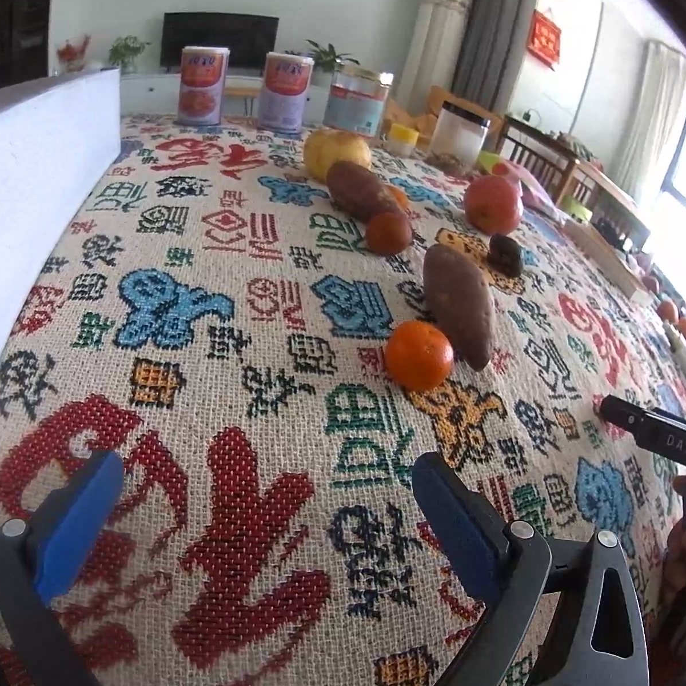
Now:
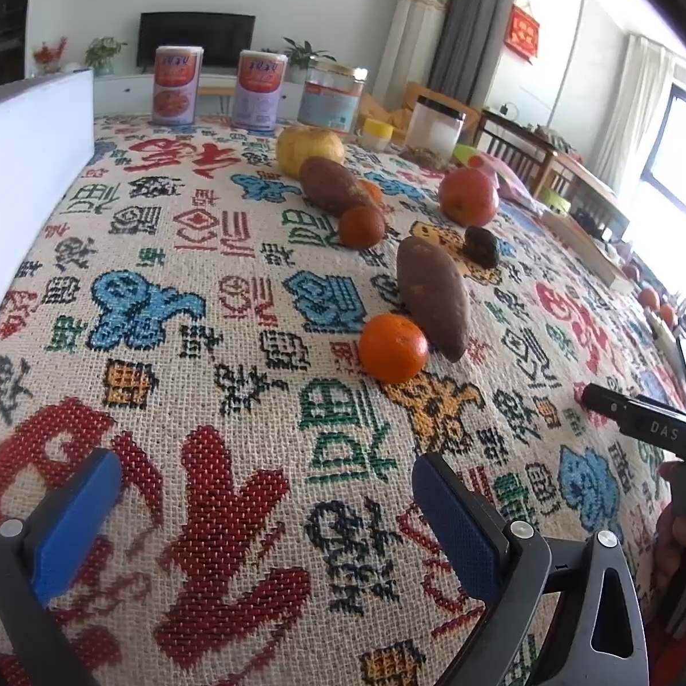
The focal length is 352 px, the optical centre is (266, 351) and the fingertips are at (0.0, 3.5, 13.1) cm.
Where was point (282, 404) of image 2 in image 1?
[309, 408]
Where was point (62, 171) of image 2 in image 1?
[89, 169]
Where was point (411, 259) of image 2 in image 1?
[437, 267]
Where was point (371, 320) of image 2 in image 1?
[398, 327]
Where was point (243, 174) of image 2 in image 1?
[270, 176]
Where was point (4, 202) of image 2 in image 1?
[31, 197]
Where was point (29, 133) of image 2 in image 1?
[57, 129]
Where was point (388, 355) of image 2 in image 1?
[414, 363]
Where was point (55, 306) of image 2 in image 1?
[82, 302]
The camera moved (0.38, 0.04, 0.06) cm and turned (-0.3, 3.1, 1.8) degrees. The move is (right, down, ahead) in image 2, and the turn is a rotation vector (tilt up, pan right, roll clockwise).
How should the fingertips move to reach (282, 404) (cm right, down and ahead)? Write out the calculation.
In image 1: (309, 408)
Lens distortion: small
With the camera's turn undone = (309, 408) rotated by (0.3, -3.1, -1.8) degrees = (291, 405)
Disparity in x = 291 - 282 = 9 px, too small to triangulate
Depth: about 13.9 cm
Right of the camera = (x - centre x) * depth / focal length = (282 - 266) * 13.9 / 352 = 0.6 cm
Down from the camera = (y - centre y) * depth / focal length = (404 - 351) * 13.9 / 352 = 2.1 cm
From the fingertips = (right, down, depth) - fingertips = (0.6, 2.1, 13.9) - (0.0, 3.5, 13.1) = (0.6, -1.4, 0.8) cm
If I closed now, would that point be between the fingertips? maybe
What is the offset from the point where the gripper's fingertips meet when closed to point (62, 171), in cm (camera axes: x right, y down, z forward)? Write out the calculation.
In image 1: (89, 169)
Lens distortion: too large to triangulate
Depth: about 21.6 cm
Right of the camera: about -16.0 cm
Down from the camera: about -14.1 cm
From the fingertips = (right, down, depth) - fingertips = (-16.0, -14.1, 21.6) - (0.0, 3.5, 13.1) = (-16.0, -17.6, 8.5) cm
If I closed now, would that point be between the fingertips? no
